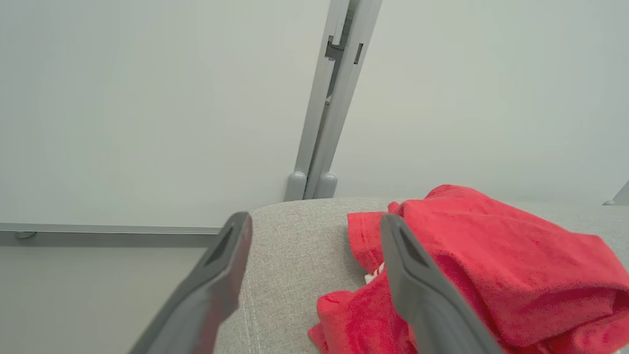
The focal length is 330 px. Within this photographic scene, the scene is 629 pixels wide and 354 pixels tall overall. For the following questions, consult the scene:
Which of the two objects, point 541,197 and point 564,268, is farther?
point 541,197

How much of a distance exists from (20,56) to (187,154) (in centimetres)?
27.5

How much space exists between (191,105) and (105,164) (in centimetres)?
19.2

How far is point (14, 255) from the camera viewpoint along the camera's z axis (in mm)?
606

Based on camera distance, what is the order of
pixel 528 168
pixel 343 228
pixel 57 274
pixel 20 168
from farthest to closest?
pixel 528 168, pixel 57 274, pixel 20 168, pixel 343 228

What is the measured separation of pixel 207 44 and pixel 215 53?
0.053 ft

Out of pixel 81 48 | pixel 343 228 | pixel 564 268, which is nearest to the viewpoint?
pixel 564 268

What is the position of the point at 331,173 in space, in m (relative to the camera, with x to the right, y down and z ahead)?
(0.036, -0.006, 0.697)

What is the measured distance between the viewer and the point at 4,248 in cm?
61.3

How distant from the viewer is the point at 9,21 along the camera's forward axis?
426mm

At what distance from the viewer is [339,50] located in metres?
0.572

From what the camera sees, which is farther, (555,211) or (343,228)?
(555,211)

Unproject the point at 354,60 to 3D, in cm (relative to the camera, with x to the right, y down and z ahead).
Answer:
(7.0, -20.3, 58.4)

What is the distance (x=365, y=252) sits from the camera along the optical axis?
0.881 feet

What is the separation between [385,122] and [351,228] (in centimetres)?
40.6

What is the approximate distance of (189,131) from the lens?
0.574 meters

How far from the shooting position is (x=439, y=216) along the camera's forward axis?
20.4cm

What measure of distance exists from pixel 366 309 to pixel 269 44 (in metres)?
0.458

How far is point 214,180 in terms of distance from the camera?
2.093 feet

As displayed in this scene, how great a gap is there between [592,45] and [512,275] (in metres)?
0.771

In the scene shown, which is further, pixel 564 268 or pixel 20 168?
pixel 20 168

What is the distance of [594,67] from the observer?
702 mm

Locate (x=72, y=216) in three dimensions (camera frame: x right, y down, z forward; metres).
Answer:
(-0.468, 0.076, 0.601)
